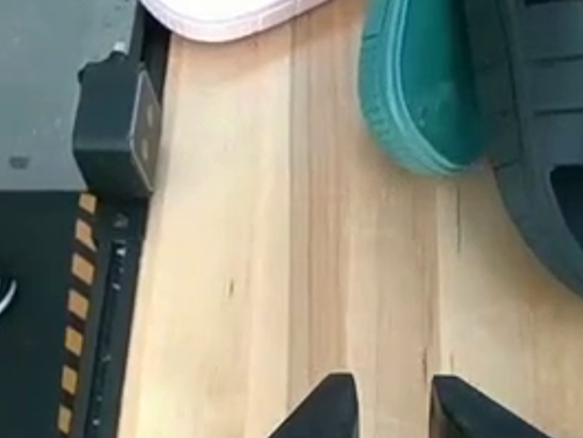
Q: How much more depth does the spot at (280, 135) have than the black slide located at (577, 91)?
(A) 8.5 cm
(B) 4.1 cm
(C) 17.6 cm
(D) 2.0 cm
A: A
Q: how far between the spot at (500, 370) and the black slide located at (577, 91)
(A) 12.8 cm
(B) 19.7 cm
A: A
Q: depth check: the spot at (201, 71) vs the spot at (60, 69), which is farther
(A) the spot at (201, 71)
(B) the spot at (60, 69)
A: B
Q: What's the depth of the spot at (540, 293) in this frame?
(A) 56.3 cm
(B) 34.0 cm
A: B
Q: depth from camera for the spot at (234, 423)
(A) 14.6 cm
(B) 63.9 cm
(C) 30.5 cm
A: C
Q: How much distance separates the camera from the spot at (500, 370)?
(A) 57.4 cm
(B) 32.1 cm
A: B
Q: What is the distance between the camera and the spot at (20, 335)?
(A) 242.4 cm
(B) 113.2 cm
A: B
Q: Based on this photo, what's the distance between the spot at (60, 69) and the spot at (201, 71)?
(A) 180.8 cm
(B) 106.3 cm
(C) 36.7 cm
(D) 62.5 cm
A: B
